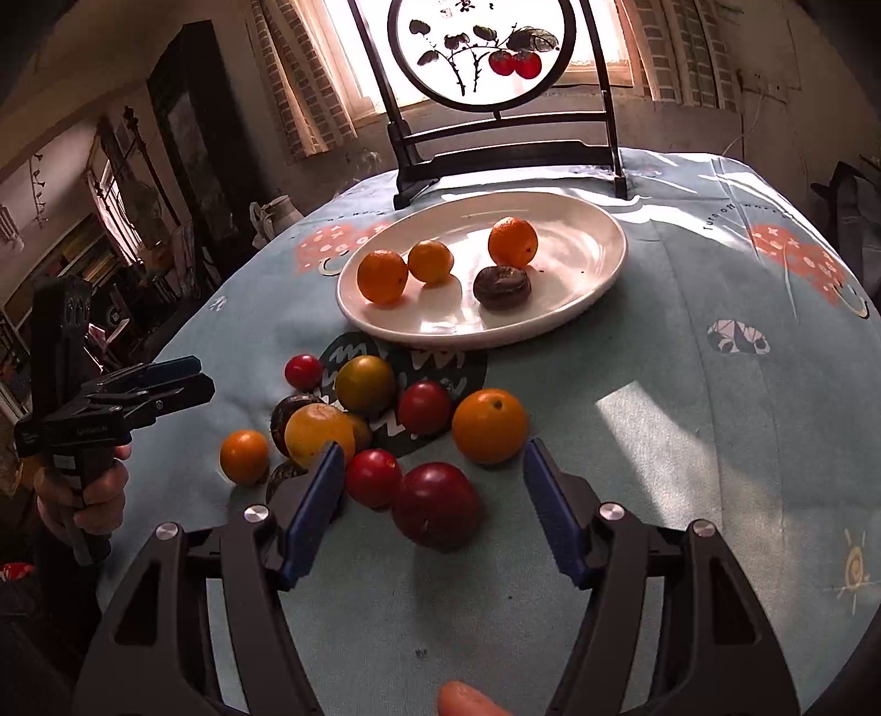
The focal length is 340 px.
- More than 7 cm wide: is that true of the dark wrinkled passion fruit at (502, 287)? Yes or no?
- no
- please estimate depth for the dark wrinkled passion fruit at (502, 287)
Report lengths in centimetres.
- approximately 23.1 cm
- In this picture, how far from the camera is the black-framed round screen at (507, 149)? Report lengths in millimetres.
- approximately 445 mm
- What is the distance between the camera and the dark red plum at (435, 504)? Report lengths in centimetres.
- approximately 13.2 cm
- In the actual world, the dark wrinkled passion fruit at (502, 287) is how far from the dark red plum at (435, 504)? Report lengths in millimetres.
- approximately 156 mm
